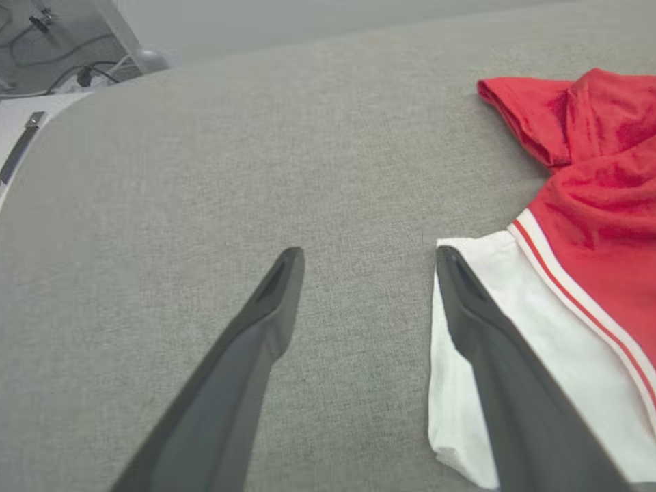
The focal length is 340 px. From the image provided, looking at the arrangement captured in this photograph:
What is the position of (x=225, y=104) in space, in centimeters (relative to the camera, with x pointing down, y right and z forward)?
(-12.6, -9.0, 29.7)

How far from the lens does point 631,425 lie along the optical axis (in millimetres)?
159

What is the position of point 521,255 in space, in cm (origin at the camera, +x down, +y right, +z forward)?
(0.6, 12.0, 19.5)

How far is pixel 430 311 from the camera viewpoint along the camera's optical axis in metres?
0.194

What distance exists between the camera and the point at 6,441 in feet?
0.682

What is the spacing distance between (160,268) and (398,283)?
0.160m

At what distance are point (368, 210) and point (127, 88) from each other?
29.5 centimetres

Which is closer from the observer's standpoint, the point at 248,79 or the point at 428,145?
the point at 428,145

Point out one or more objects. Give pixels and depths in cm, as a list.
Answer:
- box (2,170): 58.3 cm
- garment (637,272): 17.4 cm

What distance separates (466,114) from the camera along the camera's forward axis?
250 millimetres

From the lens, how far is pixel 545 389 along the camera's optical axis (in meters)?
0.058

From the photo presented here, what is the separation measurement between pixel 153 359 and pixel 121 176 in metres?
0.156

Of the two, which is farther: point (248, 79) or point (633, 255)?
point (248, 79)

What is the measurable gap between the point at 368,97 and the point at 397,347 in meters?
0.202

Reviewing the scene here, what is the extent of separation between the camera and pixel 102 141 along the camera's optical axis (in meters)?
0.305

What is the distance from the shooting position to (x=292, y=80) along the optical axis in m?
0.299

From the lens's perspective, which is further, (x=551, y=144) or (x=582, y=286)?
(x=551, y=144)

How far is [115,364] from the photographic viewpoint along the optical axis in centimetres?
21.3
